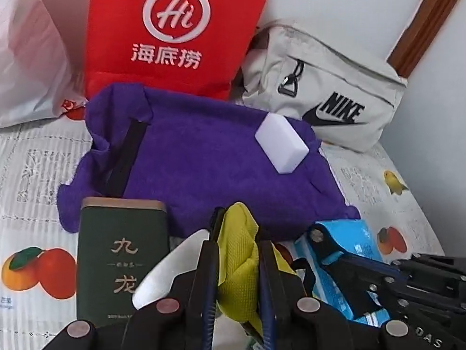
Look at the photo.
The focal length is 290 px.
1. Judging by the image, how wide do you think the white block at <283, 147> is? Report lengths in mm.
Close to 56 mm.
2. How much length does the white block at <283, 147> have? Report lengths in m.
Around 0.086 m long.
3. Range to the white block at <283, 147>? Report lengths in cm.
About 41.3 cm from the camera.
